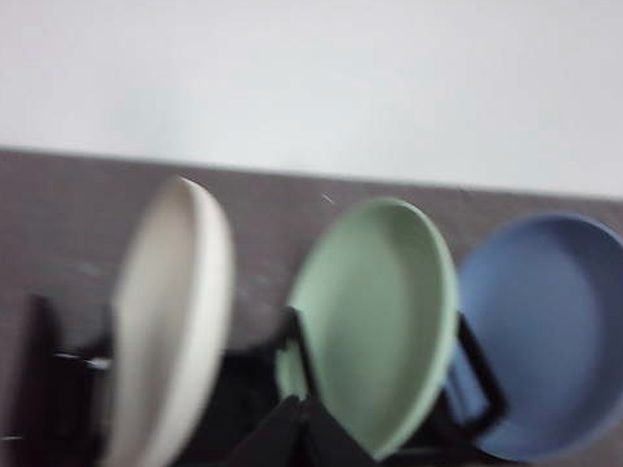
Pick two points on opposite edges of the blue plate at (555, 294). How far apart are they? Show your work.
True span ≈ 18.5 cm
Opposite edges: (547, 215), (574, 449)
Span in pixels = √((574 - 547)² + (449 - 215)²) = 236 px
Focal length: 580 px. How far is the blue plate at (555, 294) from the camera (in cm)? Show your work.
Distance = focal length · true span / span in pixels = 580 · 18.5 / 236 = 45.5 cm
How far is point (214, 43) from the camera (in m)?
0.62
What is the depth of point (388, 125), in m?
0.74
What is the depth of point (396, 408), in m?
0.37
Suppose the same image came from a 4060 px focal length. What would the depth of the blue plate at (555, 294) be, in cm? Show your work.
Distance = focal length · true span / span in pixels = 4060 · 18.5 / 236 = 318.3 cm
